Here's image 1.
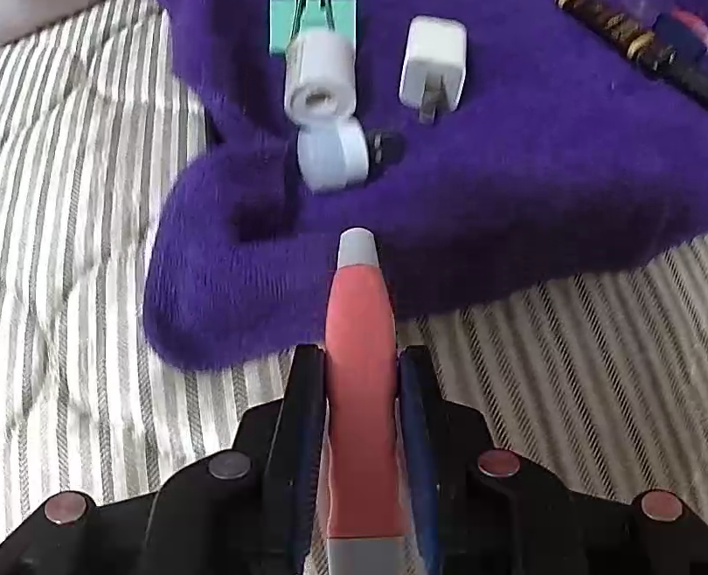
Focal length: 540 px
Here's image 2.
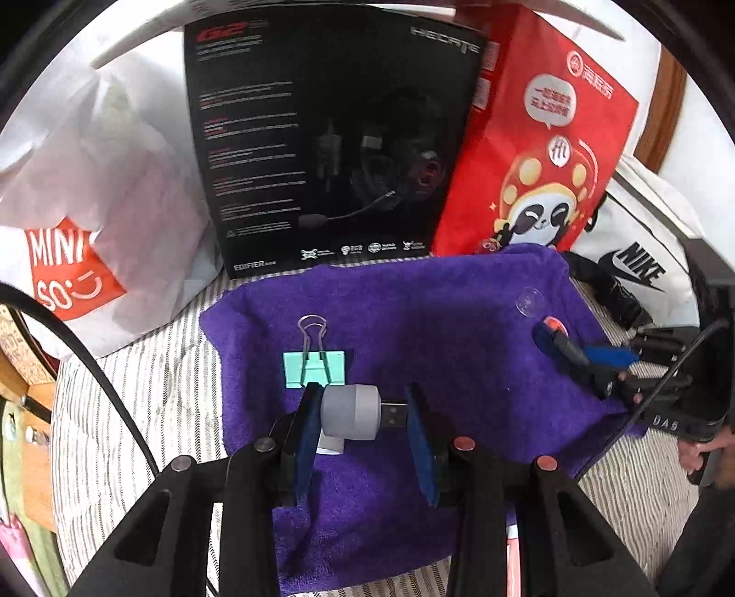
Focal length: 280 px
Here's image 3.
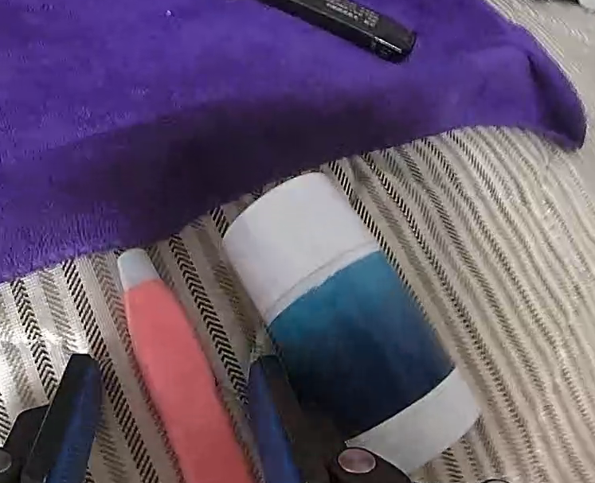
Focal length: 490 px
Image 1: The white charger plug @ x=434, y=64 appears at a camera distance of 20 cm.
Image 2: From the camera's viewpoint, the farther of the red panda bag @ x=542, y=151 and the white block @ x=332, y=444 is the red panda bag.
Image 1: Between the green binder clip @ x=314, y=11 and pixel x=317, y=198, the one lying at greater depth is the green binder clip @ x=314, y=11.
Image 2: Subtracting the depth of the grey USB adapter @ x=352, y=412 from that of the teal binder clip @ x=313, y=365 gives 8 cm.
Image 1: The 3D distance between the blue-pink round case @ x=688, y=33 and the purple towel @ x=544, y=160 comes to 15 cm.
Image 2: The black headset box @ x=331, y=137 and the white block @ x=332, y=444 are 20 cm apart.
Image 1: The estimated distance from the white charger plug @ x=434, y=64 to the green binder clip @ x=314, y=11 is 7 cm.
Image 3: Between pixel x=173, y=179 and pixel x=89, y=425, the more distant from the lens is pixel x=173, y=179.
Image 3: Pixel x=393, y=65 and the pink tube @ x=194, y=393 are 16 cm apart.
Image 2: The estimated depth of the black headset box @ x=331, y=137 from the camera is 17 cm.
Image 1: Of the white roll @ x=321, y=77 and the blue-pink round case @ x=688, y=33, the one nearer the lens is the white roll.
